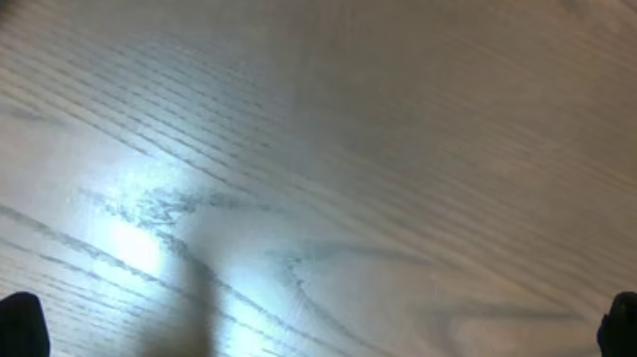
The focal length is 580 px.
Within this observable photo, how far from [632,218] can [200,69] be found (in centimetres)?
30.1

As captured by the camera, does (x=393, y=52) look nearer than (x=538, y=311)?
Yes

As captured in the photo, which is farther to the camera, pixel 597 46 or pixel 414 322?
pixel 414 322

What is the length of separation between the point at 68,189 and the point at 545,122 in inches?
11.91

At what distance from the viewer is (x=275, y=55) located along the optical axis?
0.339 meters

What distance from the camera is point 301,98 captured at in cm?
34.8

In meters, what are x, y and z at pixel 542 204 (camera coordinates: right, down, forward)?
(0.148, 0.016, 0.381)

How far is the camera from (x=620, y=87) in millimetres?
360

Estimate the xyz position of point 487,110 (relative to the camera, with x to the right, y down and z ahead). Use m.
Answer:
(0.106, -0.043, 0.358)

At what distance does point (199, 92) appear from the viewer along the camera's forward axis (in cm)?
34.3

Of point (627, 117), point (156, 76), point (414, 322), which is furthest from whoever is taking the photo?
point (414, 322)

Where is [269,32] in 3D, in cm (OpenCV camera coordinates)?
(-2.9, -8.7, 33.4)

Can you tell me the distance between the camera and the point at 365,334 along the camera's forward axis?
0.403m

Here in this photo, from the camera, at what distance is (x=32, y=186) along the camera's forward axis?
1.162 feet

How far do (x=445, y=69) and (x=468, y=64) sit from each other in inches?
0.58

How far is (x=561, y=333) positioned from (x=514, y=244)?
80mm

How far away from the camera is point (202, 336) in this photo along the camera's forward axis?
395 mm

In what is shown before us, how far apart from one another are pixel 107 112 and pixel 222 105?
69 millimetres

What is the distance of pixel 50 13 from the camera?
32.3 cm

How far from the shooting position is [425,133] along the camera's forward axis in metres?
0.361

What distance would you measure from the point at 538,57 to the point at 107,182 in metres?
0.278

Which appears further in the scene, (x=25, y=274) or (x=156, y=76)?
(x=25, y=274)

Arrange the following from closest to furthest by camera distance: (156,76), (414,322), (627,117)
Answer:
(156,76), (627,117), (414,322)
